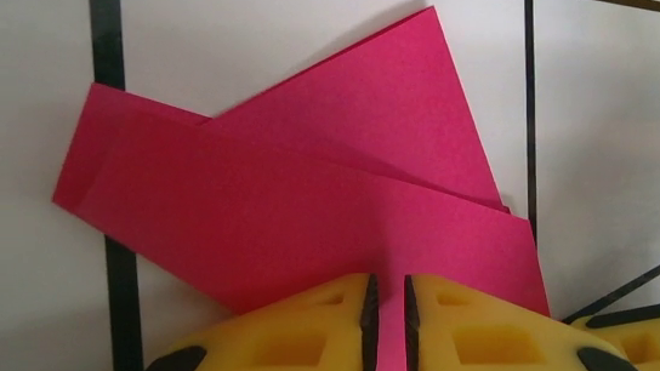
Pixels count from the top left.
Say whether the arm needs to shift left or right to align with the paper at <326, 190>.
Answer:
left
